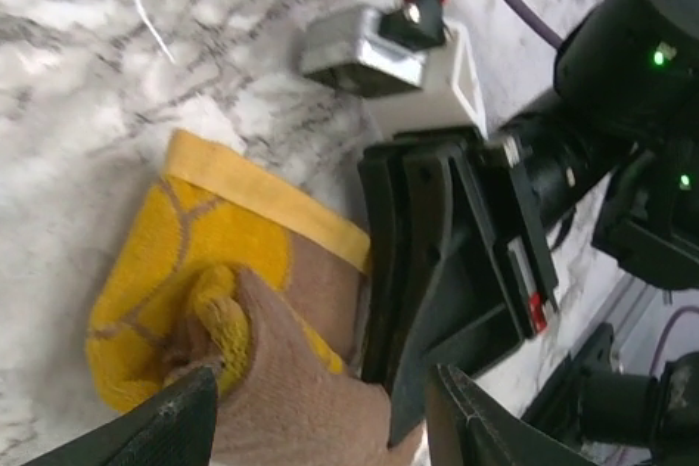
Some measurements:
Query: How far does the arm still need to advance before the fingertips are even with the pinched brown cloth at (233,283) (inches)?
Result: Looks like 2.2 in.
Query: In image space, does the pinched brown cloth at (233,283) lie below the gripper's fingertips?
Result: No.
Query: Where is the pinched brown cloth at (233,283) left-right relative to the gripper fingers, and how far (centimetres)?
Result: Just about 3.0 cm left.
